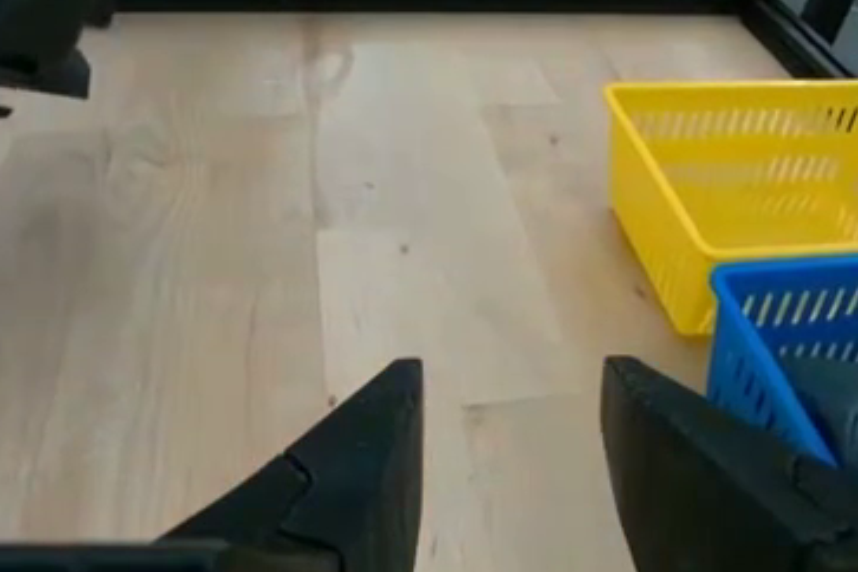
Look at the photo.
<question>Figure out whether the yellow bin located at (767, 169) lies left or right of the hand.</question>
<answer>right</answer>
